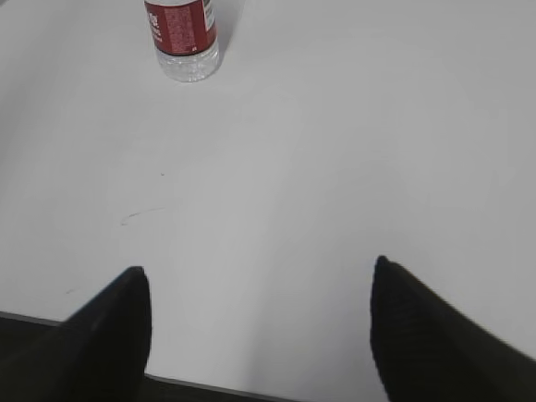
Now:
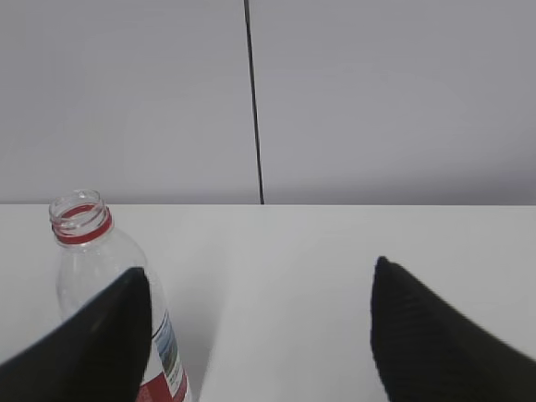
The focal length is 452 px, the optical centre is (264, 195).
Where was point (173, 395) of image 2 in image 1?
[207, 29]
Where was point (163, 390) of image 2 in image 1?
[200, 16]
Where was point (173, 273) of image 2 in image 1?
out of view
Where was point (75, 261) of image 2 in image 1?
out of view
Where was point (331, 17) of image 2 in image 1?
out of view
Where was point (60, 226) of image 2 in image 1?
out of view
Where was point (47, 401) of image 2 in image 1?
on the gripper
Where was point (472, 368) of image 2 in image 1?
on the gripper
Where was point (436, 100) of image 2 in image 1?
out of view
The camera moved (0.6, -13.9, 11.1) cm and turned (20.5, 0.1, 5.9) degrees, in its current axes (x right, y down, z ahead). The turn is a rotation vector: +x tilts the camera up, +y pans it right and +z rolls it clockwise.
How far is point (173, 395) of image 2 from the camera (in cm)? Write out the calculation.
Same point in image 1: (207, 29)
Lens distortion: small
Corrected for the turn = (207, 29) rotated by (-20.5, -0.1, -5.9) degrees = (202, 204)
Disparity in y = 204 - 395 = -191 px
Pixels from centre = 204 - 195 = 9 px
Depth = (focal length · move down - pixels from centre · move ahead) / disparity = (452 · (-13.9) - 9 · 11.1) / (-191) = (-6282.8 - 99.9) / (-191) = -6382.7 / (-191) = 33.4 cm
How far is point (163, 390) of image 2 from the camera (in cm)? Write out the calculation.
Same point in image 1: (200, 16)
Lens distortion: small
Corrected for the turn = (200, 16) rotated by (-20.5, -0.1, -5.9) degrees = (195, 193)
Disparity in y = 193 - 390 = -197 px
Pixels from centre = 193 - 195 = -2 px
Depth = (focal length · move down - pixels from centre · move ahead) / disparity = (452 · (-13.9) - (-2) · 11.1) / (-197) = (-6282.8 - (-22.2)) / (-197) = -6260.6 / (-197) = 31.8 cm
